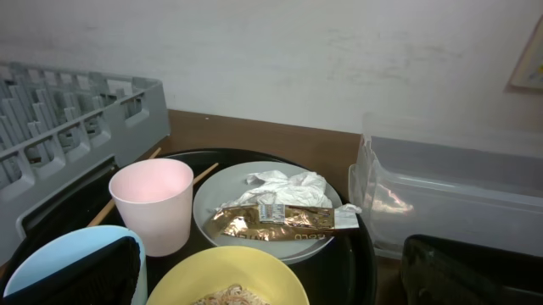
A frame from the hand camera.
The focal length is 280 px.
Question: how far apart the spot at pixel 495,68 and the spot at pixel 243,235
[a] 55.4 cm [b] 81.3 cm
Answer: [a]

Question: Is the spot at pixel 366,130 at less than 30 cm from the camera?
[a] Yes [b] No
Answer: [b]

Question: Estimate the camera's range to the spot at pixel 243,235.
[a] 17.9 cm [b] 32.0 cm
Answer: [b]

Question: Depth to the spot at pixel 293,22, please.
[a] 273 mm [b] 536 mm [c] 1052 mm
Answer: [b]

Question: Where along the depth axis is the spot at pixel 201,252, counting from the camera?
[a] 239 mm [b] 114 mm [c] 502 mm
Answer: [a]

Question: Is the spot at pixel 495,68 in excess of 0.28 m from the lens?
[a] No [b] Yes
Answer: [b]

